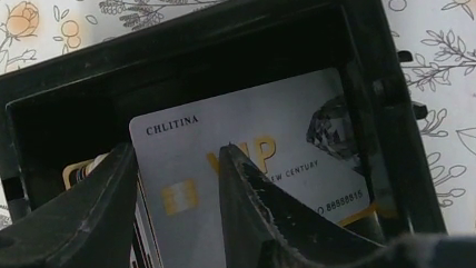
how far ahead along the gripper direction is the card near (281, 117)
In cm, please. Reply in plain English. -> Roughly 1.0 cm ahead of the tips.
how much to nudge the hand left or right for the card near (281, 117)
In cm, please. Reply in plain English. -> Maybe 3.3 cm to the right.
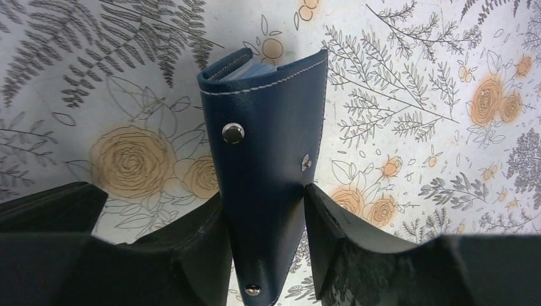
how much to nudge the hand left or right for the card holder near (263, 108)
In cm, please. Reply in plain English. -> Maybe 0.2 cm to the left.
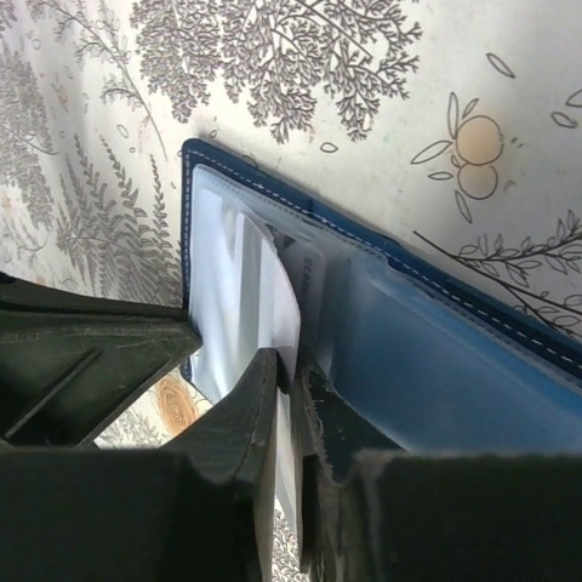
how much to nudge the hand left or right for the card holder near (464, 378)
In cm, please. Reply in plain English. -> Maybe 4.1 cm to the right.
